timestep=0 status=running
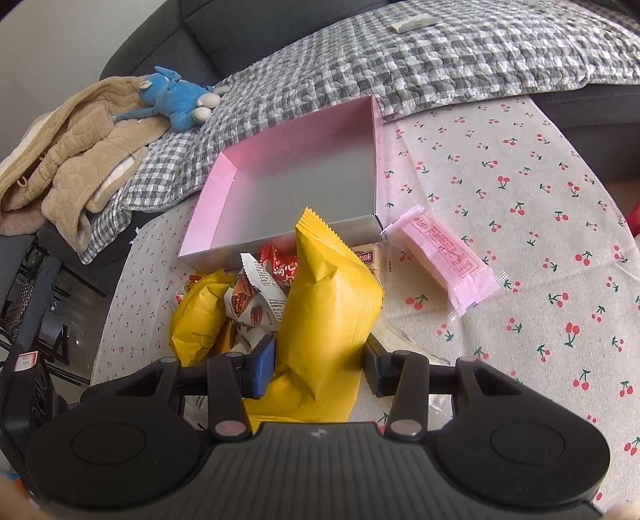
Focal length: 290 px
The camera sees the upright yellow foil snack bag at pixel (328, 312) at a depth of 12 cm.
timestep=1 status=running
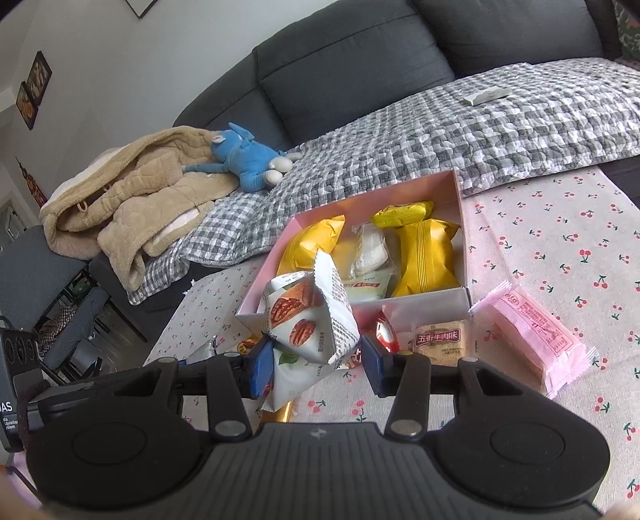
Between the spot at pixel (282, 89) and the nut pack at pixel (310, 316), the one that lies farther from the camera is the spot at pixel (282, 89).
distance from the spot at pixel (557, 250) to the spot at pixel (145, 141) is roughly 111 cm
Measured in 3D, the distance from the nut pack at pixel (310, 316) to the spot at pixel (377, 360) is 4 cm.
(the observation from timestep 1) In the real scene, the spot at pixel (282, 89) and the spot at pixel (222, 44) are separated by 48 cm, point to point.
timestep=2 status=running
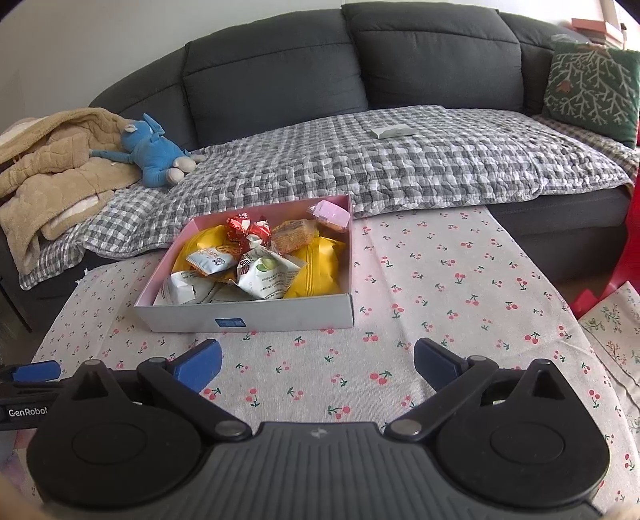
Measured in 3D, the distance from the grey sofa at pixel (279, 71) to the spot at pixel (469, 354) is 89 cm.
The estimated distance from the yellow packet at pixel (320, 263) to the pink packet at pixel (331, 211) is 7 cm.
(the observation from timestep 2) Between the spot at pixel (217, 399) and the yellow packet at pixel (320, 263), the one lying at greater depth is the yellow packet at pixel (320, 263).
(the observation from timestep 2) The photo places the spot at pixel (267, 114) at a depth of 79 cm.
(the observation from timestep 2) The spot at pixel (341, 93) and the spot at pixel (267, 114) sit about 23 cm from each other.
